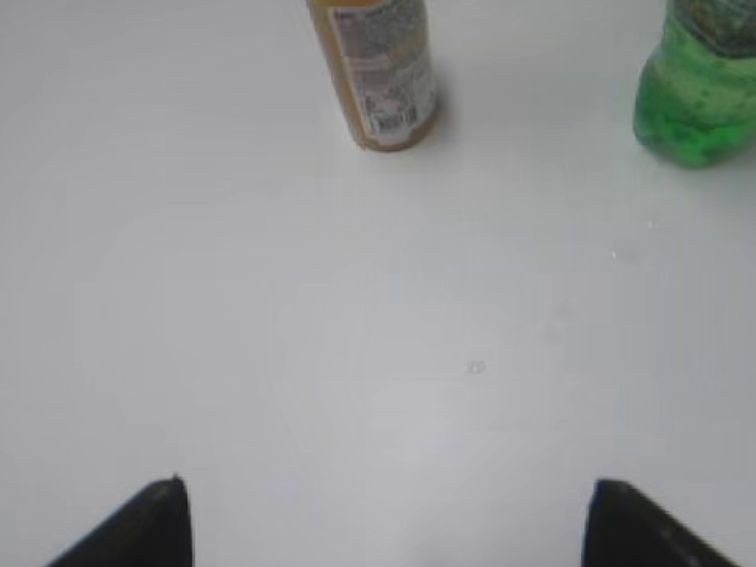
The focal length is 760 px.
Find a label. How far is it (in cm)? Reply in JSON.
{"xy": [381, 36], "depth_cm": 32.0}
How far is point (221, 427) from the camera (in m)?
0.391
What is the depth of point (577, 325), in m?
0.377
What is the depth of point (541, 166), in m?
0.406
